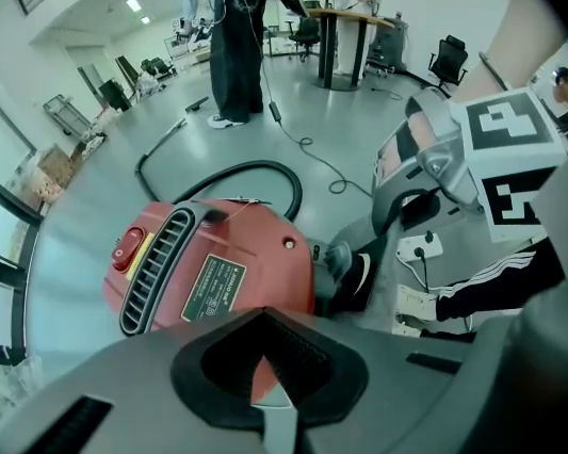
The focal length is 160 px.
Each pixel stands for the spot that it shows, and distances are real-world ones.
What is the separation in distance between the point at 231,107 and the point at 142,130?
115.3 centimetres

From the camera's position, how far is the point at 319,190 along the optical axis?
70.7 centimetres

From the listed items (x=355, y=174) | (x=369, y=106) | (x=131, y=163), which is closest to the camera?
(x=355, y=174)

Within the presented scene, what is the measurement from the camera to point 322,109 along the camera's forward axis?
1.08 meters

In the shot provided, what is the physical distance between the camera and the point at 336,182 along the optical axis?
2.382 ft

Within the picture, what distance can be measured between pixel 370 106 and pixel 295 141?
2.961ft

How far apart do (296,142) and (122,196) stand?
1170 millimetres

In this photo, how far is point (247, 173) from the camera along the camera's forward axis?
2.500 ft

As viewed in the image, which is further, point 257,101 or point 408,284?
point 257,101

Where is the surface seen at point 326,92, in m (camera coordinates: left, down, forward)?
(-0.435, -1.264, 1.268)

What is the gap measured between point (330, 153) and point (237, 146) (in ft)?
1.76

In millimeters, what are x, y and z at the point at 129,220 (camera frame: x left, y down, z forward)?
(846, -44, 656)

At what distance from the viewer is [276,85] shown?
1380 mm

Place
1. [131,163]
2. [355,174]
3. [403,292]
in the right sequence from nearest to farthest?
[403,292] < [355,174] < [131,163]

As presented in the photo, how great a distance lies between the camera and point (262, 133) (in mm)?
926

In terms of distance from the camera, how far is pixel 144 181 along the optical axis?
0.74m

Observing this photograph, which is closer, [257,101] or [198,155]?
[198,155]

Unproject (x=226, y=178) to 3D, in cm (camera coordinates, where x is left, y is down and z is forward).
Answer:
(28.2, -24.5, 75.3)

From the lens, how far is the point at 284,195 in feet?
2.28

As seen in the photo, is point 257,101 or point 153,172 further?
point 257,101

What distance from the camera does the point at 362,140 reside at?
0.89 m

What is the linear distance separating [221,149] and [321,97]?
102.5cm

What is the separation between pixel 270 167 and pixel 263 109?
727mm
